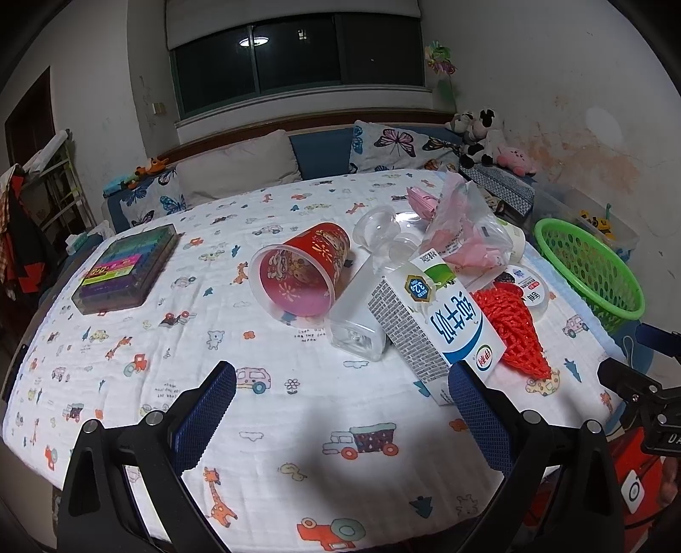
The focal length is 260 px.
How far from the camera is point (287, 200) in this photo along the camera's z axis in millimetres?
534

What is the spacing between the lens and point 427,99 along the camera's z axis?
5.460 feet

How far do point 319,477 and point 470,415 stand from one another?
0.130 meters

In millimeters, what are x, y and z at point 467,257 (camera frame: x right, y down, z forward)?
(119, -29, 224)

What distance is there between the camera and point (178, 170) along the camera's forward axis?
103.7 cm

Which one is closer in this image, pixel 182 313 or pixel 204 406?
pixel 204 406

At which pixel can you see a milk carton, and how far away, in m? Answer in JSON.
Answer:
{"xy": [434, 323], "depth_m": 0.170}

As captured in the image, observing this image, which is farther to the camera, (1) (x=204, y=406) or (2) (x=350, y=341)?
(2) (x=350, y=341)

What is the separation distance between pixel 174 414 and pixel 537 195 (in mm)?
1106

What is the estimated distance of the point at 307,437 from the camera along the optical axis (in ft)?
0.589

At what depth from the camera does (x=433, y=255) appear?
202 millimetres

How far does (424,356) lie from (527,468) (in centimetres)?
13.6

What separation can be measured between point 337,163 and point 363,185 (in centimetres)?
78.8

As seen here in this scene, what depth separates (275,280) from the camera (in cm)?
28.3

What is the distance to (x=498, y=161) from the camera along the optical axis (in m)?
1.045

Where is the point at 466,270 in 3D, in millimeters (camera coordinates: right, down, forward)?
(122, -18, 231)

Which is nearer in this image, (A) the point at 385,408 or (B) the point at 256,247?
(A) the point at 385,408

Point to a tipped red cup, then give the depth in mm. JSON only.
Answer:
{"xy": [302, 272], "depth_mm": 310}

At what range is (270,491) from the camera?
145mm
